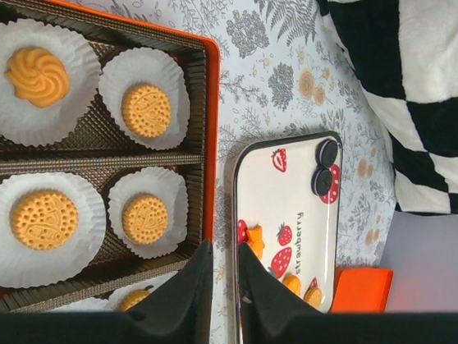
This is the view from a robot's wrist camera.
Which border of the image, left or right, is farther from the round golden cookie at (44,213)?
Right.
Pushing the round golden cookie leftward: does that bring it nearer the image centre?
No.
